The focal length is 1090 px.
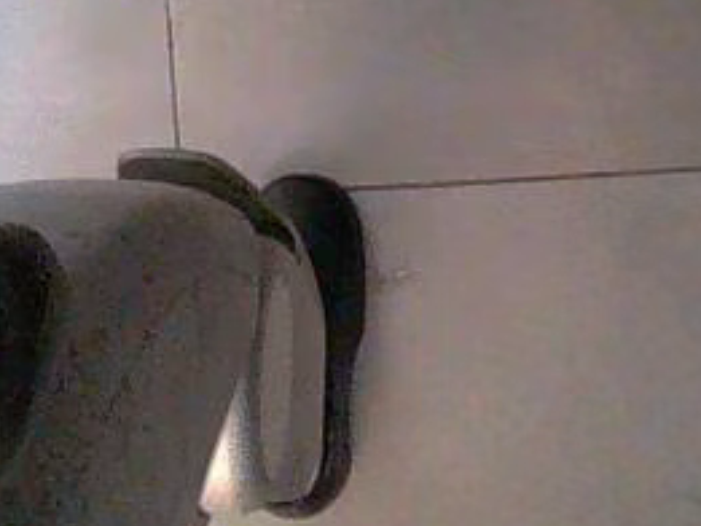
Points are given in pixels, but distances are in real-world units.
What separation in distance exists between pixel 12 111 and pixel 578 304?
33.7 cm

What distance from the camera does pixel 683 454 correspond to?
2.008 feet

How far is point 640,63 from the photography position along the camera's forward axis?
22.96 inches

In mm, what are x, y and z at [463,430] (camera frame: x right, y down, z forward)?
(64, 94, 622)

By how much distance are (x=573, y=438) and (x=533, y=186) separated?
14.4cm

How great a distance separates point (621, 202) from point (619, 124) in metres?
0.043

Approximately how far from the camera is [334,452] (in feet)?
2.060

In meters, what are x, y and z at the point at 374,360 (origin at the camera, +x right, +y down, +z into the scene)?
(0.014, 0.055, 0.622)

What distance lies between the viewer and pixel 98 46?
60.4 centimetres

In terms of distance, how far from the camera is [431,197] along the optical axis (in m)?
0.605

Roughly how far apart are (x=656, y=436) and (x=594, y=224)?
0.124 m

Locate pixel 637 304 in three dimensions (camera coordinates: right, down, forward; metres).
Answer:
(0.160, 0.023, 0.603)

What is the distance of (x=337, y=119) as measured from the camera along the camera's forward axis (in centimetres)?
60.1

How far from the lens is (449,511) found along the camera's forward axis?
24.77 inches

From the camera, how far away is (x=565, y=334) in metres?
0.609

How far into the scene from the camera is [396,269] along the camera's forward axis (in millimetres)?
613

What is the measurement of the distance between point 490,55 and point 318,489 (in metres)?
0.264
